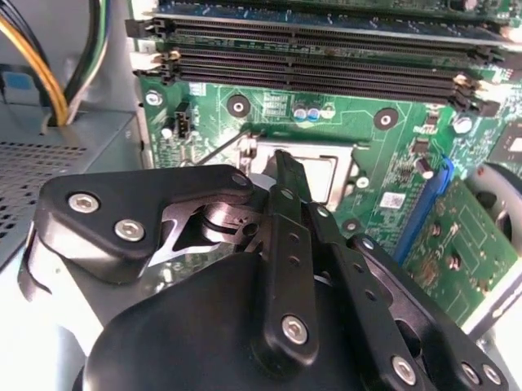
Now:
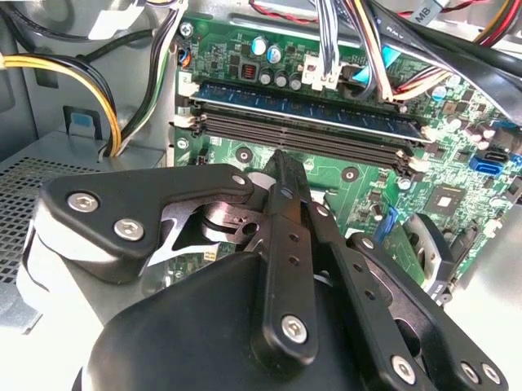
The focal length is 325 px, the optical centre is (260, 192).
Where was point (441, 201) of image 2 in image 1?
[514, 145]
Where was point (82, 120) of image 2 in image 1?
[19, 82]
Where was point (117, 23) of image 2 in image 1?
out of view
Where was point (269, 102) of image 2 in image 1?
[265, 13]
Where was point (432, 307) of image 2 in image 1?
on the gripper
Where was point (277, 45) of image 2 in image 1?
out of view
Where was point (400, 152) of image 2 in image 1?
[460, 77]
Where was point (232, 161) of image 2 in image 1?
[223, 117]
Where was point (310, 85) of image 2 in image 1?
out of view
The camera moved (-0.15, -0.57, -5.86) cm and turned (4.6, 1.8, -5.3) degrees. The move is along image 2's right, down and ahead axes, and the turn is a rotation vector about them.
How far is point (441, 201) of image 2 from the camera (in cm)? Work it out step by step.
Match in image 1: (514, 145)
Lens distortion: small
With the camera's turn undone = (514, 145) rotated by (-4.6, -1.8, 5.3) degrees = (499, 195)
Shift in x = 499 - 441 = 58 px
Pixels from centre = 499 - 260 = 239 px
Depth = (focal length · move right - pixels from centre · move ahead) / shift = (325 · (-0.15) - 239 · (-5.86)) / 58 = (-48.75 - (-1400.54)) / 58 = 1351.79 / 58 = 23.3 cm
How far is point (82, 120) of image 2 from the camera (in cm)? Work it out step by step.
Match in image 1: (19, 82)
Lens distortion: small
With the camera's turn undone = (19, 82) rotated by (-4.6, -1.8, 5.3) degrees = (20, 86)
Shift in x = 20 - 82 = -62 px
Pixels from centre = 20 - 260 = -240 px
Depth = (focal length · move right - pixels from centre · move ahead) / shift = (325 · (-0.15) - (-240) · (-5.86)) / (-62) = (-48.75 - 1406.4) / (-62) = -1455.15 / (-62) = 23.5 cm
